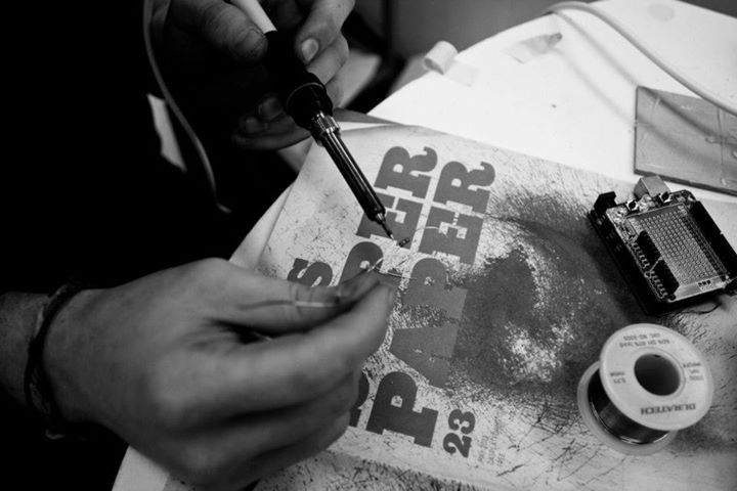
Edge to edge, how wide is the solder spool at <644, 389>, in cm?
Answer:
The true width of the solder spool at <644, 389> is 5.5 centimeters.
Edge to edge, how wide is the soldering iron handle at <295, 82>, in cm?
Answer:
The true width of the soldering iron handle at <295, 82> is 2.2 centimeters.
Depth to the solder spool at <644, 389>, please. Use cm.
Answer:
Seen from the camera, the solder spool at <644, 389> lies at a depth of 28.9 centimeters.
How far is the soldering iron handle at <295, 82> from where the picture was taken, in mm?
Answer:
The camera sees the soldering iron handle at <295, 82> at a depth of 347 millimeters.
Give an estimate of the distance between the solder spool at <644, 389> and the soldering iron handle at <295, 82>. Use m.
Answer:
A string stretched from the solder spool at <644, 389> to the soldering iron handle at <295, 82> would measure 0.239 meters.
